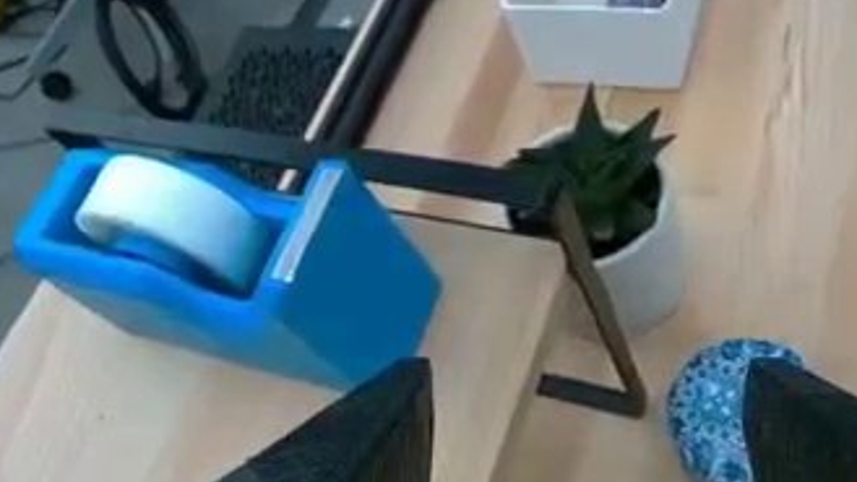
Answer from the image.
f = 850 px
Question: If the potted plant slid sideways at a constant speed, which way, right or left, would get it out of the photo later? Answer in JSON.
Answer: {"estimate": "left"}

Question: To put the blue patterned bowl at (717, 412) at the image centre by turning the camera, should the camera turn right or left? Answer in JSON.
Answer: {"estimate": "right"}

